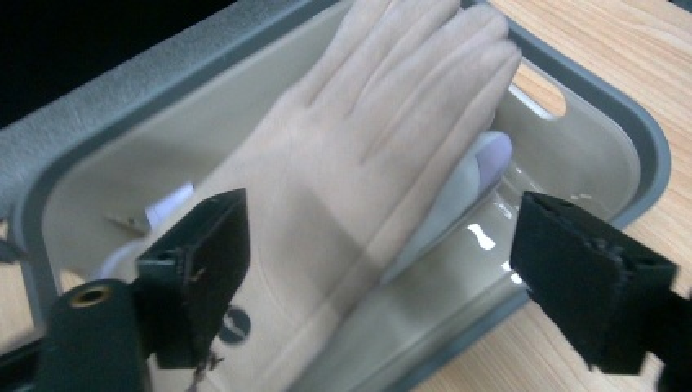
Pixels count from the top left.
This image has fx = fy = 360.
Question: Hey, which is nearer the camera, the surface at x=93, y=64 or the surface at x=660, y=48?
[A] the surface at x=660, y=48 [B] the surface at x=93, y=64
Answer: A

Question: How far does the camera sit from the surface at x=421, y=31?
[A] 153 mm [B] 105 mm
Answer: A

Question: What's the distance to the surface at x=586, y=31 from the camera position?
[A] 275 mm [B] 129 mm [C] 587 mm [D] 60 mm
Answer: A

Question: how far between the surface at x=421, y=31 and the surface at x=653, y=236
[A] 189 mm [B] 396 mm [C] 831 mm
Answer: A

